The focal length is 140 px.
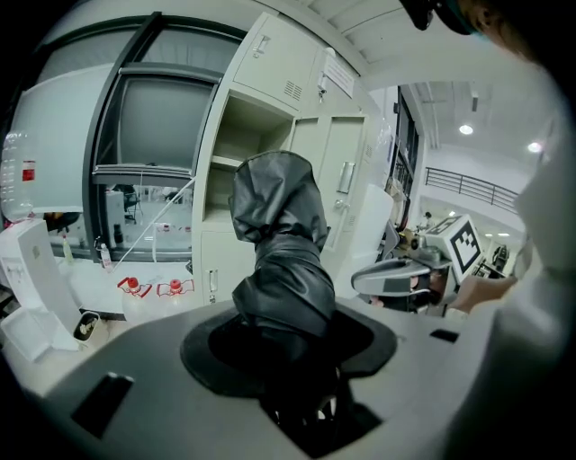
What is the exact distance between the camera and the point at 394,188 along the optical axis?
2000mm

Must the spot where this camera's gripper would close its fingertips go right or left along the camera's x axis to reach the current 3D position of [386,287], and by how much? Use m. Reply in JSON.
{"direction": "right", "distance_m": 0.119}

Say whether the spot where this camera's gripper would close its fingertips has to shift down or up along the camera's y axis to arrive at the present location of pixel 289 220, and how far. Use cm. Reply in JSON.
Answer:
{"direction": "up", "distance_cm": 6.1}

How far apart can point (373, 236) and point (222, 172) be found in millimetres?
1216

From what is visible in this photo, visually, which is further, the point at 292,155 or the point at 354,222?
the point at 354,222

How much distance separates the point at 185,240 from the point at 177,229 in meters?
0.227

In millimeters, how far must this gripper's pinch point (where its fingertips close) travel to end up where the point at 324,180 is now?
371

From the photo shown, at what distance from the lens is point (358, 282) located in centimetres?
17.0

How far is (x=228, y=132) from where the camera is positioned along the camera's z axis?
2.110 feet

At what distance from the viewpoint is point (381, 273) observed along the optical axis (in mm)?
158

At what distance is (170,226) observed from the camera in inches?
49.95

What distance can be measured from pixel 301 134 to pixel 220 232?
17.32 inches

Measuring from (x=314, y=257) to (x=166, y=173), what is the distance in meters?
1.266

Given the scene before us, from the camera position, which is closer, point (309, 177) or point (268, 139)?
point (309, 177)

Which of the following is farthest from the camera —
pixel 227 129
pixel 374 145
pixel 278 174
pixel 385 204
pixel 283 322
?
pixel 385 204

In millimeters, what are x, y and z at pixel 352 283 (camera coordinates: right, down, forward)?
(93, 78, 179)

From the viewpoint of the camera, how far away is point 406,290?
0.130 metres

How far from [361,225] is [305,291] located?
929mm

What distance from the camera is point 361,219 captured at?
2.765ft

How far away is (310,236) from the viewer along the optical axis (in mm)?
111

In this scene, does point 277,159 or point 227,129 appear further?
point 227,129

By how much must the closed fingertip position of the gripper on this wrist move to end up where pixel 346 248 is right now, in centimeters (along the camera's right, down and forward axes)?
(39.7, 7.7, 79.0)

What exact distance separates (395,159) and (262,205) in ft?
12.665

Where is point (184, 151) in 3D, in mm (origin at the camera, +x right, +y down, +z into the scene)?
(-816, -620, 826)

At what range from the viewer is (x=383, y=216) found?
1.034 meters

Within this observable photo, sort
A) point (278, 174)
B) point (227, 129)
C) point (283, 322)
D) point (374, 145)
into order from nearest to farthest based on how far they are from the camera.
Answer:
point (283, 322) < point (278, 174) < point (227, 129) < point (374, 145)

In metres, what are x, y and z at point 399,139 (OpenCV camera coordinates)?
(2.748, -2.239, 2.428)
